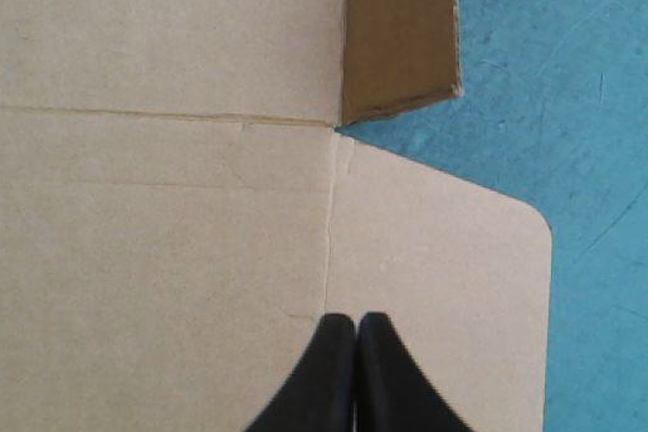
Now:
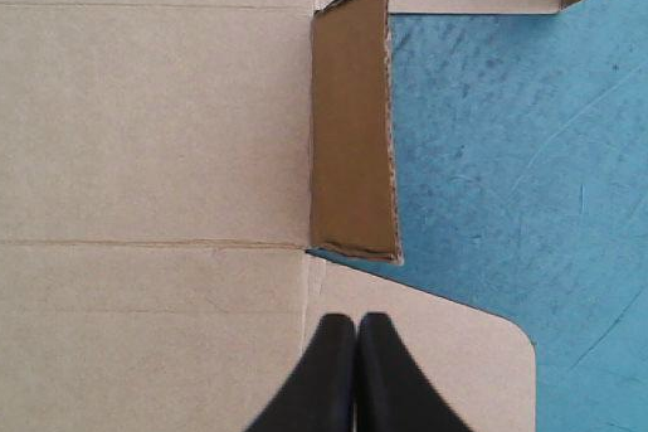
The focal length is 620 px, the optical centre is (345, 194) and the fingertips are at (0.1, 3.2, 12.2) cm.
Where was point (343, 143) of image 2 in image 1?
[390, 5]
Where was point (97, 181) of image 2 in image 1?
[126, 50]
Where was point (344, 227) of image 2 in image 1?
[386, 86]
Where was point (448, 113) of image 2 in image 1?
out of view
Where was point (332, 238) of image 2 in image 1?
[370, 104]
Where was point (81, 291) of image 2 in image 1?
[106, 162]
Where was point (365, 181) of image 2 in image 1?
[418, 26]
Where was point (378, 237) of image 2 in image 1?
[433, 77]
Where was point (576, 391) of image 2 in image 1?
[588, 274]
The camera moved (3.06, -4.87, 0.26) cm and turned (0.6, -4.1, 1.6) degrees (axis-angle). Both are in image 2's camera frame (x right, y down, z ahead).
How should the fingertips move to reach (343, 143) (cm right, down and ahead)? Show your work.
Match in image 1: (390, 5)
Lens distortion: small
With the camera's turn undone = (390, 5) rotated by (-0.6, 4.1, -1.6) degrees = (429, 9)
Disparity in y = 9 - 143 = -134 px
Pixels from centre = 9 - 194 = -185 px
Depth = (focal length * move down - pixels from centre * move ahead) / disparity = (620 * (-4.87) - (-185) * 0.26) / (-134) = (-3019.4 - (-48.1)) / (-134) = -2971.3 / (-134) = 22.2 cm
Right of the camera = (x - centre x) * depth / focal length = (343 - 345) * 22.2 / 620 = -0.1 cm
Down from the camera = (y - centre y) * depth / focal length = (143 - 194) * 22.2 / 620 = -1.8 cm
Offset = (right, down, depth) - fingertips = (-0.1, -1.8, 22.2) - (0.1, 3.2, 12.2) = (-0.2, -5.0, 10.0) cm
Between the fingers? no
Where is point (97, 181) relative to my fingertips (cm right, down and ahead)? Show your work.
Match in image 1: (126, 50)
Lens distortion: small
With the camera's turn undone = (126, 50) rotated by (-0.6, 4.1, -1.6) degrees = (171, 65)
Disparity in y = 65 - 181 = -116 px
Pixels from centre = 65 - 194 = -129 px
Depth = (focal length * move down - pixels from centre * move ahead) / disparity = (620 * (-4.87) - (-129) * 0.26) / (-116) = (-3019.4 - (-33.54)) / (-116) = -2985.86 / (-116) = 25.7 cm
Right of the camera = (x - centre x) * depth / focal length = (97 - 345) * 25.7 / 620 = -10.3 cm
Down from the camera = (y - centre y) * depth / focal length = (181 - 194) * 25.7 / 620 = -0.5 cm
Offset = (right, down, depth) - fingertips = (-10.3, -0.5, 25.7) - (0.1, 3.2, 12.2) = (-10.4, -3.7, 13.5) cm
Between the fingers? no
